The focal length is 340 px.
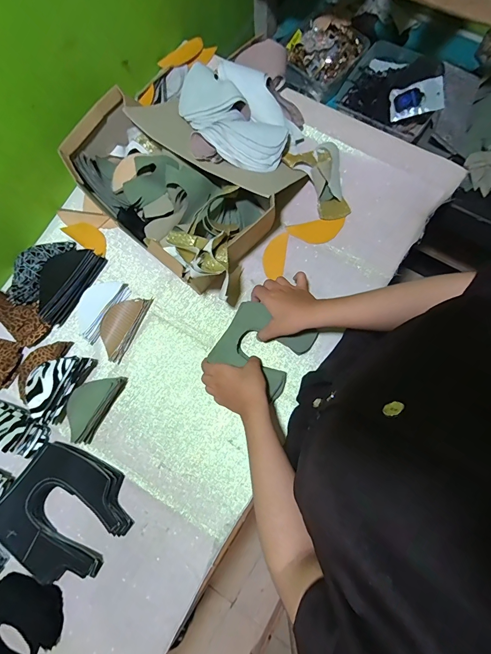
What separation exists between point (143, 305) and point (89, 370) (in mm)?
144

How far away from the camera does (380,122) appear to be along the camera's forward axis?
723mm

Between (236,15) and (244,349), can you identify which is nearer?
(244,349)

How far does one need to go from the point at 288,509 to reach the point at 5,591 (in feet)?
1.596

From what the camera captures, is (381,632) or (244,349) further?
(244,349)

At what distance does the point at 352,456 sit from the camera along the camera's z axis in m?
0.252

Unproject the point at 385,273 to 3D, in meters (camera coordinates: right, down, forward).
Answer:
(0.243, -0.092, 0.597)

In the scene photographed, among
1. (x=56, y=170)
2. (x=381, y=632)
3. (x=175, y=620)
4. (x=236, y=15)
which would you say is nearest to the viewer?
(x=381, y=632)

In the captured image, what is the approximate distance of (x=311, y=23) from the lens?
31.21 inches

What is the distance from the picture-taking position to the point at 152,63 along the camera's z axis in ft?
2.217

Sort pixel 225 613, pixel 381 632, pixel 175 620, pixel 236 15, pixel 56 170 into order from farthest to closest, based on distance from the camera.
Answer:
pixel 225 613, pixel 236 15, pixel 56 170, pixel 175 620, pixel 381 632

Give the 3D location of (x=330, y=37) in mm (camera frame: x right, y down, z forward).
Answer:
(188, -645, 779)

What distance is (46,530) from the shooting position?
1.680 feet

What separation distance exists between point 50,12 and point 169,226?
1.039ft

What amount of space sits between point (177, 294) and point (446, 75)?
716mm

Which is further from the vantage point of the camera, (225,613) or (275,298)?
(225,613)

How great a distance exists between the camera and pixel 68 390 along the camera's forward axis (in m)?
0.541

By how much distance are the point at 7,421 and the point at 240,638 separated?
111.9 centimetres

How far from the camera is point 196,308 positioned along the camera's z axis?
603 mm

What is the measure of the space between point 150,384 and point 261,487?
27.1cm

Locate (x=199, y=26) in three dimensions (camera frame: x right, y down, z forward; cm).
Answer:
(-9.9, -63.2, 72.8)

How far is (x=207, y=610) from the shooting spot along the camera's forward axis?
1106mm

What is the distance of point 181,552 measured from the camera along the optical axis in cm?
51.0
